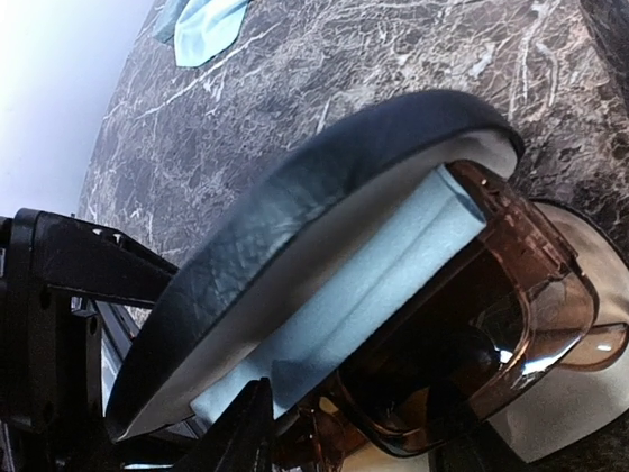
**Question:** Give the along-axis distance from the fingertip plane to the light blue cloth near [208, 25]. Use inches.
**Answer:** 11.0 in

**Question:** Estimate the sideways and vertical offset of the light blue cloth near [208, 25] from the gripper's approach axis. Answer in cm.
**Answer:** Left: 12.7 cm, up: 10.0 cm

